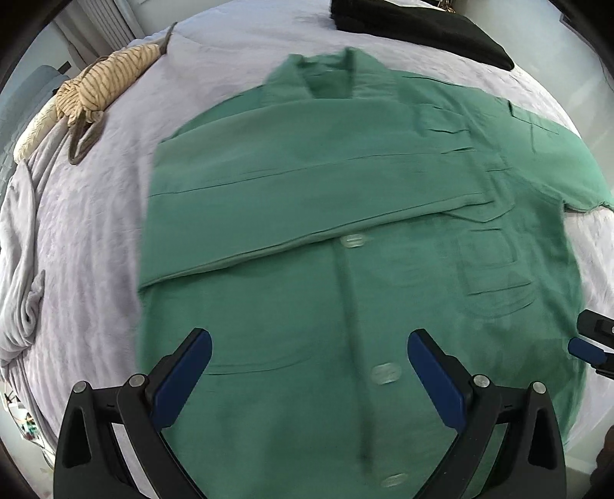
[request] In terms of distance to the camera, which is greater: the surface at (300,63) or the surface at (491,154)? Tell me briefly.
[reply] The surface at (300,63), I'd say.
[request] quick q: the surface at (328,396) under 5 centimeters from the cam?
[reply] No
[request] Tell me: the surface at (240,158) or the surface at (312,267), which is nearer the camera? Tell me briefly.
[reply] The nearer one is the surface at (312,267).
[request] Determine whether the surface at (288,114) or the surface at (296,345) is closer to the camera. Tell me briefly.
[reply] The surface at (296,345) is in front.
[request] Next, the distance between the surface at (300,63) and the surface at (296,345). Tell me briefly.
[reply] Best guess: 30.3 centimeters.
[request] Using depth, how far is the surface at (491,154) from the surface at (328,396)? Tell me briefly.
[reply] ~26.7 centimeters
